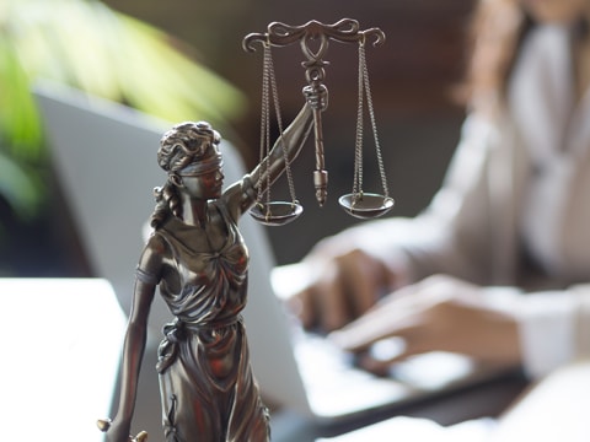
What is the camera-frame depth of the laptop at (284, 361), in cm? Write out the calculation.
Opposite edges: (39, 86), (393, 403)
Real size across the view ~ 28.4 cm
Apparent size = sqrt((393 - 39)**2 + (403 - 86)**2) = 475 px
Focal length ~ 1740 px
Distance from the camera = focal length * real size / apparent size = 1740 * 28.4 / 475 = 104.0 cm
